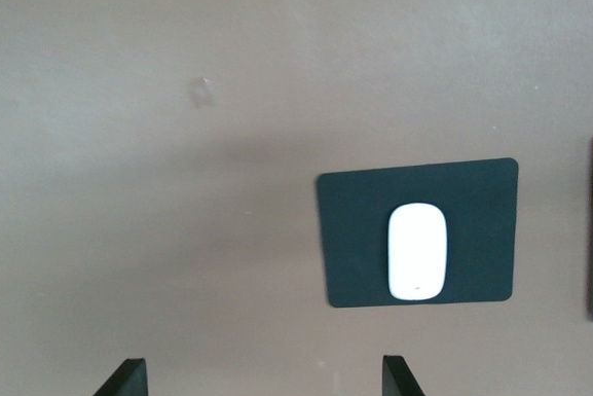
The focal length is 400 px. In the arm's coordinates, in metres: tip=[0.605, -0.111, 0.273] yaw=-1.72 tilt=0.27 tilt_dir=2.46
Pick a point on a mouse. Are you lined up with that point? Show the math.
Mouse: at (417, 240)
Where the gripper would land: (317, 188)
Error right in the picture ≈ 0.108 m
Error up in the picture ≈ -0.054 m
Picture right, in the arm's axes = (cos(yaw), sin(yaw)) = (cos(-1.72), sin(-1.72)) = (-0.149, -0.989)
Picture up, in the arm's axes = (-sin(yaw), cos(yaw)) = (0.989, -0.149)
Move = error right * picture right + error up * picture up = 0.108 * (-0.149, -0.989) + (-0.054) * (0.989, -0.149) = (-0.069, -0.099) m
Target = tip + move = (0.605, -0.111) + (-0.069, -0.099) = (0.536, -0.210) m
Distance to move = sqrt((-0.069)^2 + (-0.099)^2) = 0.121 m
Lined up (within 0.02 m)? 0.121 >= 0.02, so no
